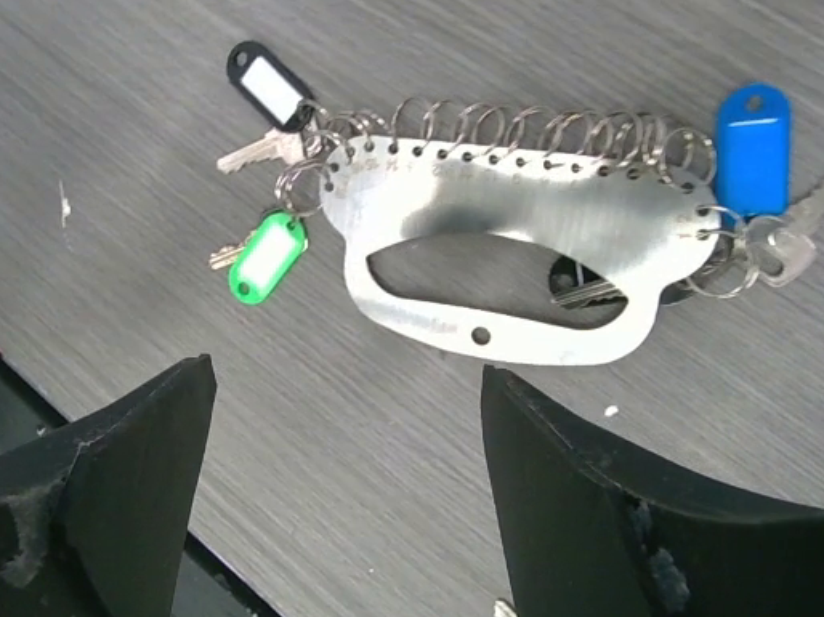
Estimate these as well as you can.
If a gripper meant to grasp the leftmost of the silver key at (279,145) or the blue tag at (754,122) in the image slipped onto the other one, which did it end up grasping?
The blue tag.

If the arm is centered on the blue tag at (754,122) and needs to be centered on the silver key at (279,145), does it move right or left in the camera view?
Left.

